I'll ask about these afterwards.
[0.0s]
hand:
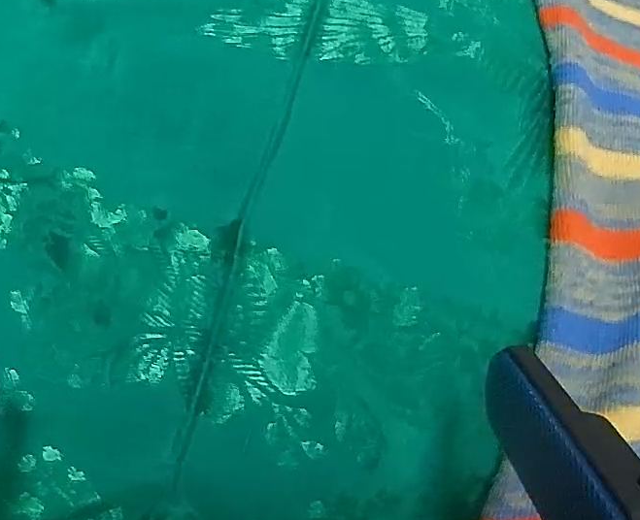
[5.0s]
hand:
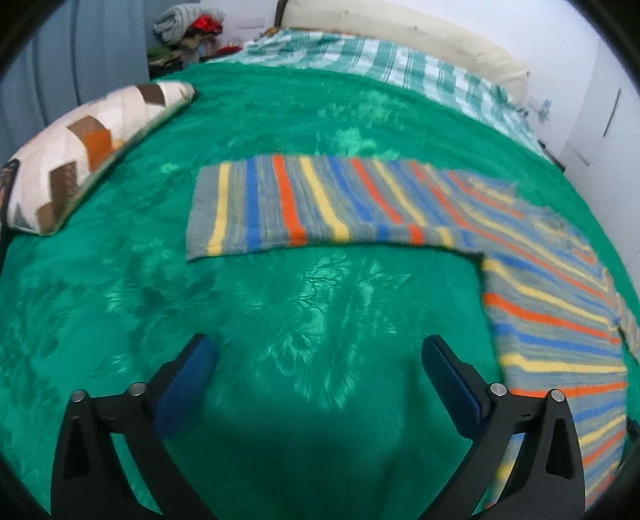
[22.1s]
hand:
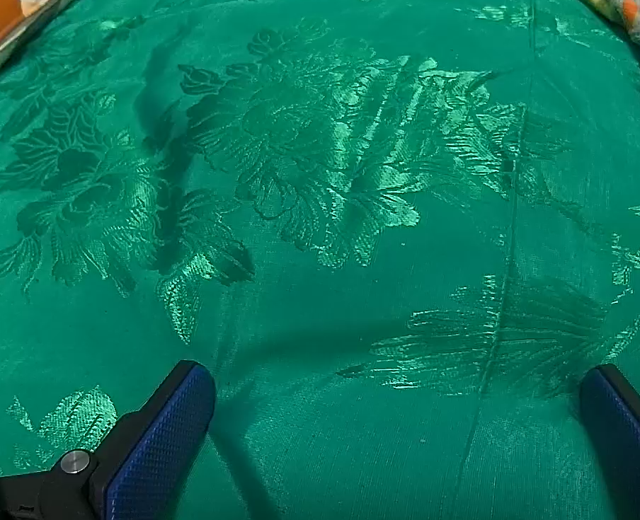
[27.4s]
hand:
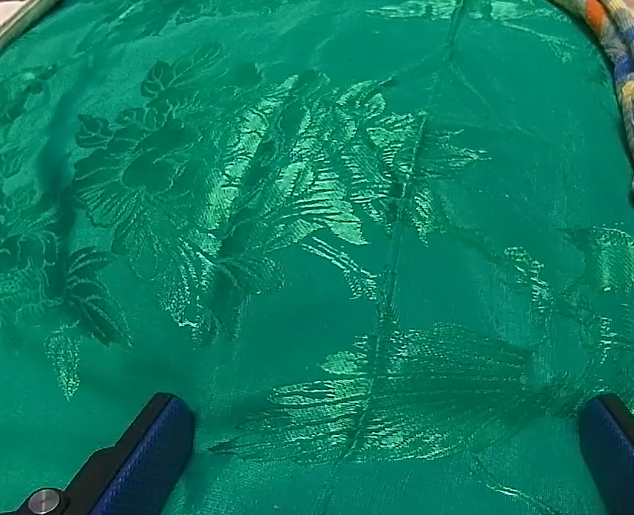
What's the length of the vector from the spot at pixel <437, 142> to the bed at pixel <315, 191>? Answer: 1.5 inches
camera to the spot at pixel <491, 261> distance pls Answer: 4.0 inches
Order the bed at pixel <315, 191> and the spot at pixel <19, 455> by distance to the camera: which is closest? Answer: The spot at pixel <19, 455>
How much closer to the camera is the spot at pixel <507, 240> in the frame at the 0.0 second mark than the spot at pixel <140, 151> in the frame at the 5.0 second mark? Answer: 3.0 inches
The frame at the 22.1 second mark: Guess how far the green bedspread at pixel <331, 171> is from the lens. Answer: 5.0 inches
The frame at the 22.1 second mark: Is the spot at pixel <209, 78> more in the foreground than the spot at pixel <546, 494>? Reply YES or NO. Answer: NO
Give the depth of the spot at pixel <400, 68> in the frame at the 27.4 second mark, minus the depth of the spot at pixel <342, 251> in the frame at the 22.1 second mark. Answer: 1.8 inches
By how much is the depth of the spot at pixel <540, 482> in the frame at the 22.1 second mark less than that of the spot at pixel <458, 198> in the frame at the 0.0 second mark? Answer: 3.3 inches
